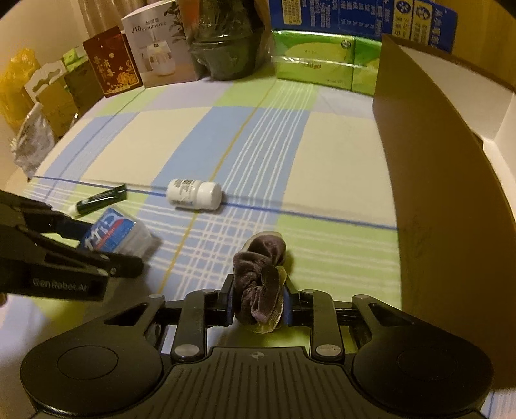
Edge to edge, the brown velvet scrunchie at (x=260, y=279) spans 0.03 m.
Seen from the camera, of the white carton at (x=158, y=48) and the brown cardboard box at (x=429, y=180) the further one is the white carton.
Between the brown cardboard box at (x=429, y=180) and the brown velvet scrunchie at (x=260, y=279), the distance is 0.13 m.
